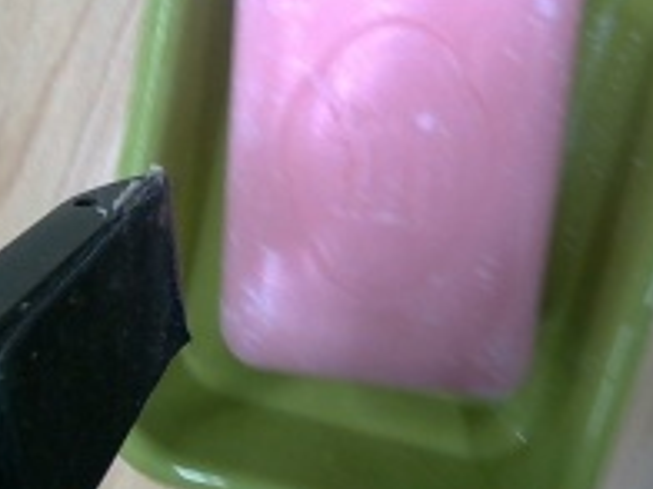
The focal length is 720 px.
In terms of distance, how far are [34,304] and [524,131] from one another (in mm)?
71

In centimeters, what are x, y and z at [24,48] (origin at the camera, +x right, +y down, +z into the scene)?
(-6.3, -4.2, 16.0)

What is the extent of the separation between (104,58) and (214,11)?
0.043m

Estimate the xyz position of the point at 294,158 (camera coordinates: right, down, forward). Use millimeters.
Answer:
(-4, -14, 113)

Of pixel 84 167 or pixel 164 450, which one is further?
pixel 84 167

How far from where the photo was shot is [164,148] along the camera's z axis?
0.417 ft

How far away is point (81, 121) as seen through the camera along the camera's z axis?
0.162 m

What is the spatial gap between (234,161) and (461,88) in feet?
0.124

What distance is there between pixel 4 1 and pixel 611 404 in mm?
145

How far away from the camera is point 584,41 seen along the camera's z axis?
12.9 cm

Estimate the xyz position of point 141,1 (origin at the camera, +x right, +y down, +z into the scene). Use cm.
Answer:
(-3.7, -5.0, 15.2)

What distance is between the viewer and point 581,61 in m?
0.130

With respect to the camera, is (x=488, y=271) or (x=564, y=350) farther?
(x=564, y=350)

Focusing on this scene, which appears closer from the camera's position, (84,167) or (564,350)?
(564,350)

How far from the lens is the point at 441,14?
10.4 centimetres

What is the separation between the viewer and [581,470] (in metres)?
0.123

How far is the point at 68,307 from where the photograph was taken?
73mm

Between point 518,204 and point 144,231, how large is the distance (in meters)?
0.056

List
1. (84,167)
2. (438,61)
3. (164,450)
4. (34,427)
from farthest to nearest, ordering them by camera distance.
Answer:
(84,167) → (164,450) → (438,61) → (34,427)

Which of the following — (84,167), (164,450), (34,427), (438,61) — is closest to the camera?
(34,427)

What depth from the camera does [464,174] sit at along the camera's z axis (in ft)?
0.358

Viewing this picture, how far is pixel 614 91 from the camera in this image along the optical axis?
12.8cm

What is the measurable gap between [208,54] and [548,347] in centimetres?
8.3
